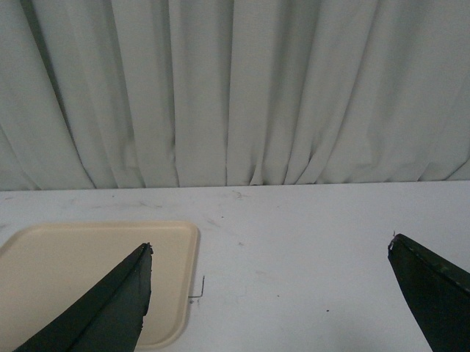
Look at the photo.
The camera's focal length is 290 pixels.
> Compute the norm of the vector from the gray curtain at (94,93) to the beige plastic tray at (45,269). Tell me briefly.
About 11.1 inches apart.
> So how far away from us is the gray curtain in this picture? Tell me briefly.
18.6 inches from the camera.
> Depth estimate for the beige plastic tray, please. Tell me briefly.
16.8 inches or so.
